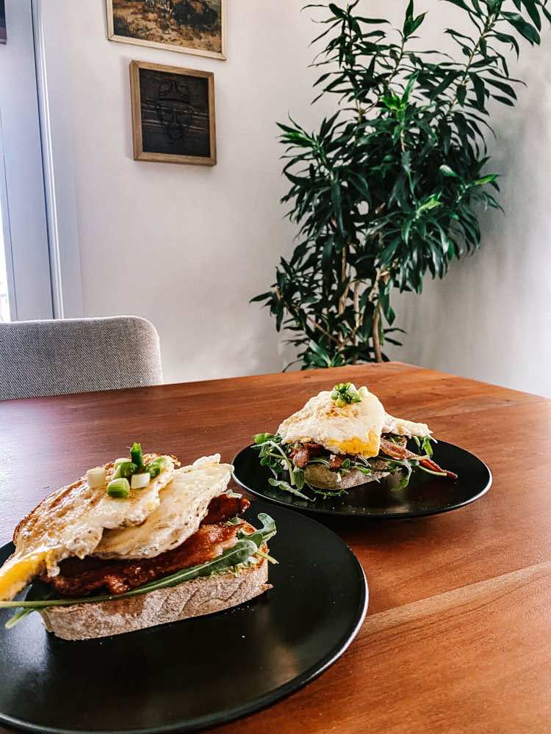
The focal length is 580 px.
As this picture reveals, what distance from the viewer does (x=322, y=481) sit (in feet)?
2.22

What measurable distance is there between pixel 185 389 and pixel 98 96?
1973 millimetres

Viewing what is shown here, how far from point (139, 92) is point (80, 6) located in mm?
415

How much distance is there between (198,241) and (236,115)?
0.68 metres

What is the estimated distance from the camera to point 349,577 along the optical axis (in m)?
0.47

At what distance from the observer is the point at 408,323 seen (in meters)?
3.32

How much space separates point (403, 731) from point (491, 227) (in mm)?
2631

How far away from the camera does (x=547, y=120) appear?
2365 mm

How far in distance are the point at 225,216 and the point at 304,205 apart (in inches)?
21.2

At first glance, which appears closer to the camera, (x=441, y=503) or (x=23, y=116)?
(x=441, y=503)

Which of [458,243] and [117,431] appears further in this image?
[458,243]

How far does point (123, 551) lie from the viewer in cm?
43

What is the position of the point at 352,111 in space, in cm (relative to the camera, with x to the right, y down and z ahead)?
(43, -144, 327)

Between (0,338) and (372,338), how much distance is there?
186 cm

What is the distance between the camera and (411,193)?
2375 mm

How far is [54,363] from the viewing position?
1443 mm

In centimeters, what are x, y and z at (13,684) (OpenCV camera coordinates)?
(-16, 20, 36)

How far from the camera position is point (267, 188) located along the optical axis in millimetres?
3156

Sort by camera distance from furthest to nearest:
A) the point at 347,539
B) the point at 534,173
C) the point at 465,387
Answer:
the point at 534,173 → the point at 465,387 → the point at 347,539

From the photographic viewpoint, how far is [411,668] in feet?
1.36

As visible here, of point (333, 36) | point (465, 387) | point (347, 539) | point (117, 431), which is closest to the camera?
point (347, 539)

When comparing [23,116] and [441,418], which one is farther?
[23,116]

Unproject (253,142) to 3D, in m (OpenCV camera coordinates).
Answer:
(-0.11, -1.19, 3.07)
